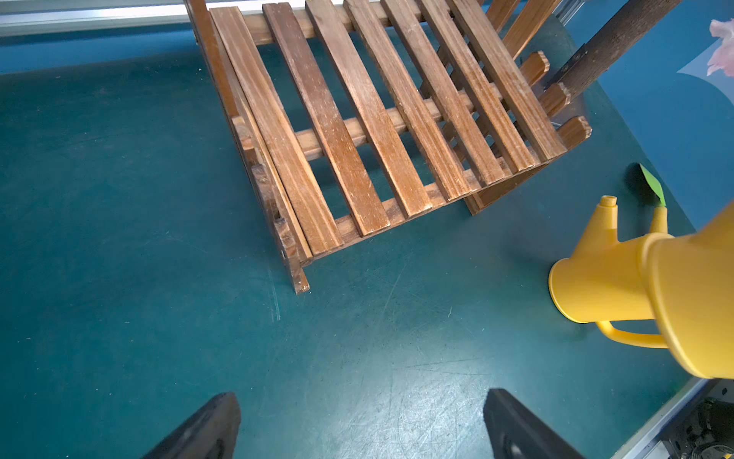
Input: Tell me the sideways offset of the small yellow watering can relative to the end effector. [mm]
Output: right by 333 mm
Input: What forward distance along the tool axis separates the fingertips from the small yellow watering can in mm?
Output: around 174 mm
